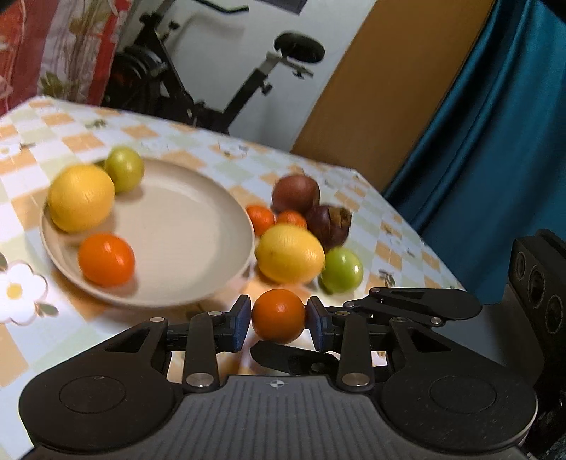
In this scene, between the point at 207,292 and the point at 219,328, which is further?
the point at 207,292

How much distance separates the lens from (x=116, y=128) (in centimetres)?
34.7

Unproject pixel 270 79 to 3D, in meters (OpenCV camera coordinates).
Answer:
(-0.043, -0.794, 1.146)

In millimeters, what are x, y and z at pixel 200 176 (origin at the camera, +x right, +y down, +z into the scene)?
(-89, -72, 287)

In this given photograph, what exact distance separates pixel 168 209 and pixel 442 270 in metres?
0.535

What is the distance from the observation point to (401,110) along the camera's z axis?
25.38 inches

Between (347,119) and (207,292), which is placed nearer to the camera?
(207,292)

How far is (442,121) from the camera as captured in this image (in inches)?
24.57

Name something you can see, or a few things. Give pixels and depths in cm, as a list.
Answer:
- checked tablecloth [88, 141]: 28.4 cm
- small orange [278, 315]: 14.6 cm

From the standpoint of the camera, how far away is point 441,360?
0.202 ft

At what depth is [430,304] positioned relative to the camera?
0.165m

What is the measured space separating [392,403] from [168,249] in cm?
21.0

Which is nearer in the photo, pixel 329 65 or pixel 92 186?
pixel 92 186

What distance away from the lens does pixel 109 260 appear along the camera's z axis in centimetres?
14.4

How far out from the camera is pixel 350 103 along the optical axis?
2.157 ft

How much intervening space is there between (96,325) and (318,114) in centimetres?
72.6

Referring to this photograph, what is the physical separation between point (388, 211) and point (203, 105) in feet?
2.366

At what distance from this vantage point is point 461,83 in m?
0.546
